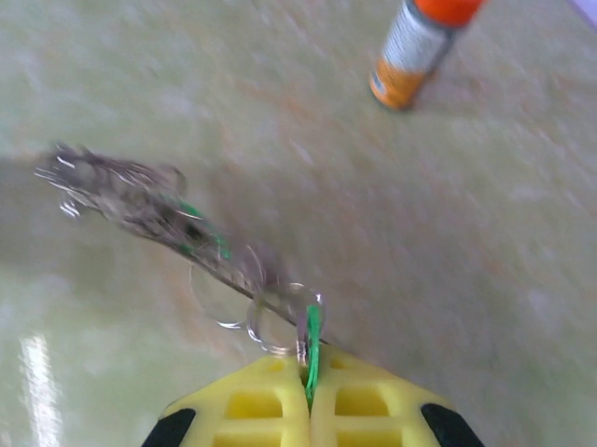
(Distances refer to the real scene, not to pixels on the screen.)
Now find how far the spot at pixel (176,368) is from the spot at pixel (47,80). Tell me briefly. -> 246 mm or so.
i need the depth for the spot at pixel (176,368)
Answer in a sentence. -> It's roughly 218 mm from the lens.
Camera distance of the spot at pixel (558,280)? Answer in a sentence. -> It's roughly 290 mm from the lens.
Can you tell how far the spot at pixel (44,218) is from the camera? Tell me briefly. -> Roughly 240 mm from the viewpoint.
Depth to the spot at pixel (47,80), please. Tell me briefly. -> Close to 284 mm.
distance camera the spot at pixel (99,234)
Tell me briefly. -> Close to 242 mm.
